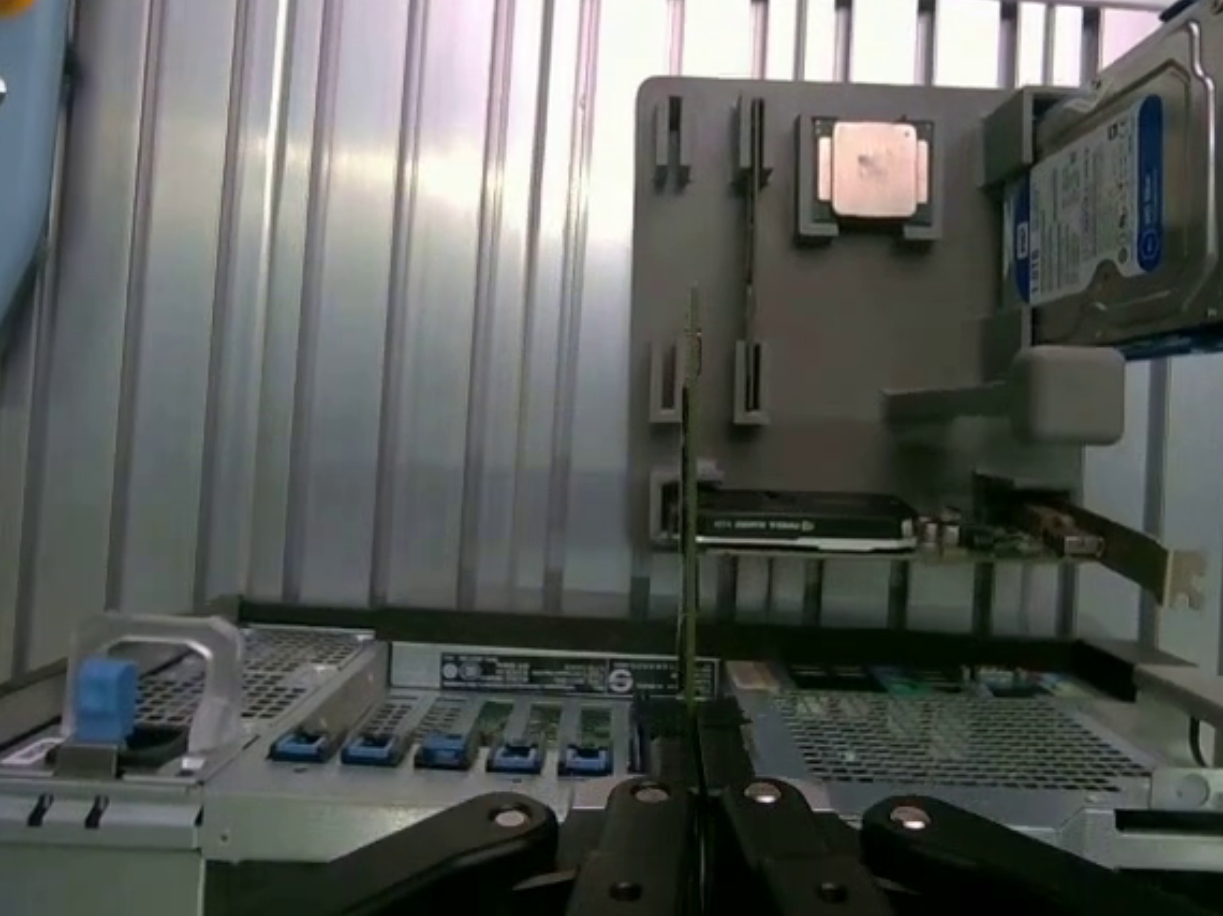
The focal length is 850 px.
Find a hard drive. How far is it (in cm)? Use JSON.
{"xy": [1153, 213], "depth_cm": 27.3}
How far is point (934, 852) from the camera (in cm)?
9.4
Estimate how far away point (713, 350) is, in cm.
38.0
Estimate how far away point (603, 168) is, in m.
0.390
